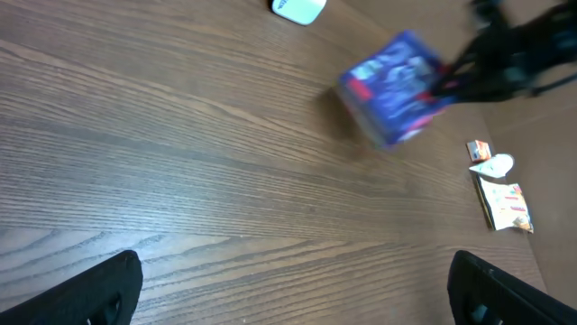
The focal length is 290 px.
lateral move to align with the purple-blue pack ... Right 0.128 m
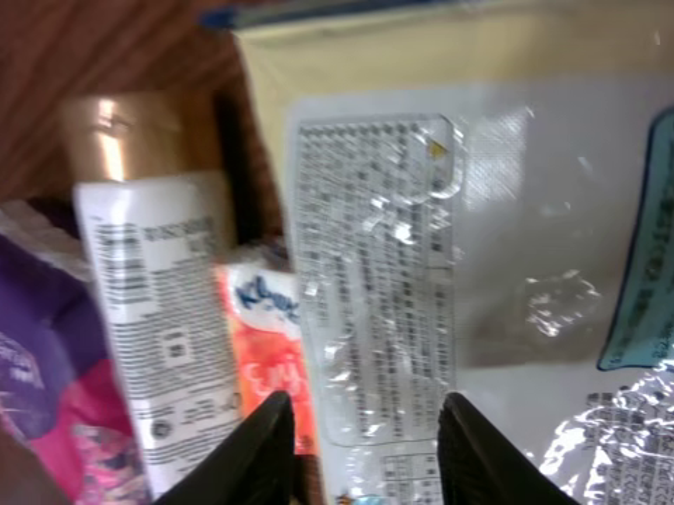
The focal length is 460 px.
lateral move to align with the packet at [544, 155] ... Right 0.040 m
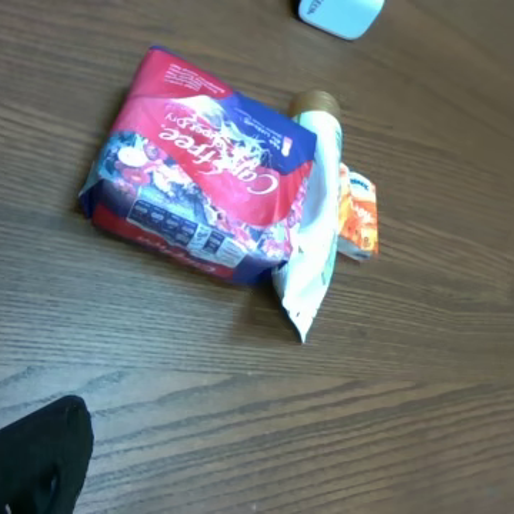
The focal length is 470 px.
lateral move to align with the red-and-purple packet at [202, 170] ... Left 0.078 m
